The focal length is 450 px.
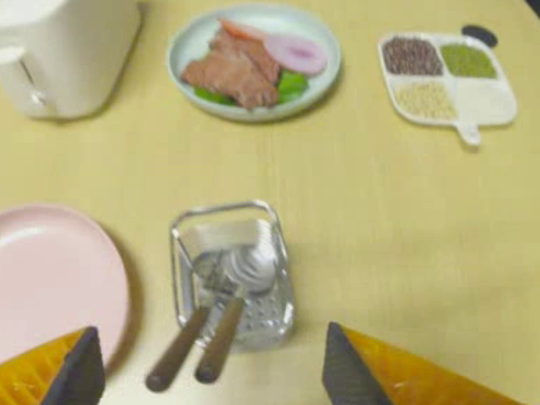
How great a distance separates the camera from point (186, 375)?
34.9 cm

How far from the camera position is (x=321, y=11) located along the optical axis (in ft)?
1.950

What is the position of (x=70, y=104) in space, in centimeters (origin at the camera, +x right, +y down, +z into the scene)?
(-22.2, -12.3, 46.0)

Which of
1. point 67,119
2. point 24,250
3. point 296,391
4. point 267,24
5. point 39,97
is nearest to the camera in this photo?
point 296,391

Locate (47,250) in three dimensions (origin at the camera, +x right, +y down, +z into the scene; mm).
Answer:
(-211, 57, 399)

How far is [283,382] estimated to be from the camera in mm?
346

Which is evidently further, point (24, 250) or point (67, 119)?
point (67, 119)

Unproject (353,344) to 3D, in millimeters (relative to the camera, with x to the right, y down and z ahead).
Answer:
(27, 53, 138)

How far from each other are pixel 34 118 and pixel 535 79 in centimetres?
66.0

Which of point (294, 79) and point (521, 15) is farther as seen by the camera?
point (521, 15)

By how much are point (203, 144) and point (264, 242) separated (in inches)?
6.63

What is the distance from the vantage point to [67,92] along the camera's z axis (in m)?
0.442

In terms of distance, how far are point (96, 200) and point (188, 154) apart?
11.0 centimetres

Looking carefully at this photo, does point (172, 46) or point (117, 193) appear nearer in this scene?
point (117, 193)

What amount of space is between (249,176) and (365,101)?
6.81 inches

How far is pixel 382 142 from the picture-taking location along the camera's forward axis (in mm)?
471

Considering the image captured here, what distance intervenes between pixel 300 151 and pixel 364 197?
3.41 inches

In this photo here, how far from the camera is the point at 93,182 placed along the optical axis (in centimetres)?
44.8

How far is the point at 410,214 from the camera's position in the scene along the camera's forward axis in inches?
16.78

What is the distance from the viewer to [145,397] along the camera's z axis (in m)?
0.336

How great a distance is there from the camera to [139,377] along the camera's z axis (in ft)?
1.134

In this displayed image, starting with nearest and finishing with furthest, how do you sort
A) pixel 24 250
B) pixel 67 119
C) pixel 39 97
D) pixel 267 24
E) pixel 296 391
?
1. pixel 296 391
2. pixel 24 250
3. pixel 39 97
4. pixel 67 119
5. pixel 267 24

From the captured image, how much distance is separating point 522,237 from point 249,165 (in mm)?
294
